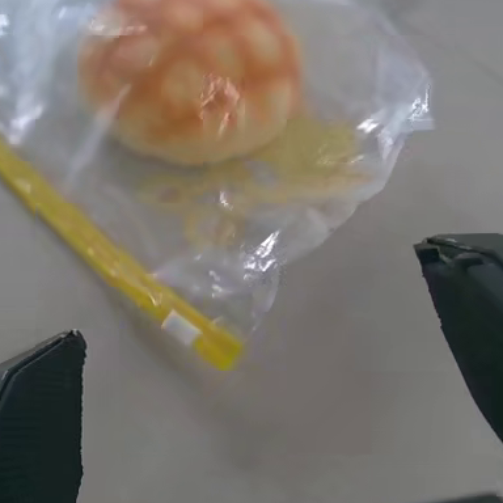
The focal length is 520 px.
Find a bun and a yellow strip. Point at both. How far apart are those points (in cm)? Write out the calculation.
Bun: pixel (191, 66), depth ~ 17.6 cm
Yellow strip: pixel (67, 222), depth ~ 17.4 cm
Offset across the image ~ 6.8 cm
Depth offset = 17.6 - 17.4 = 0.2 cm
Total distance = sqrt(offset across the image**2 + depth offset**2) = sqrt(6.8**2 + 0.2**2) = 6.8 cm
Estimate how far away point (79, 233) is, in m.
0.172
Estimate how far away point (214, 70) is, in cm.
17.6
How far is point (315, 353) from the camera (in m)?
0.153
